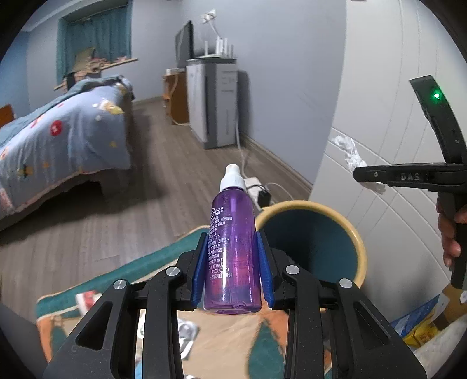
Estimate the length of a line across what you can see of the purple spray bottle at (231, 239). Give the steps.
Physical span ~ 2.8 cm
Edges: (208, 239), (254, 239)
Span in the image = 254 - 208 = 46 px
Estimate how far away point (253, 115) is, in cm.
104.1
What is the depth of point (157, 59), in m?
2.22
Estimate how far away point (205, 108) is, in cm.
99.5
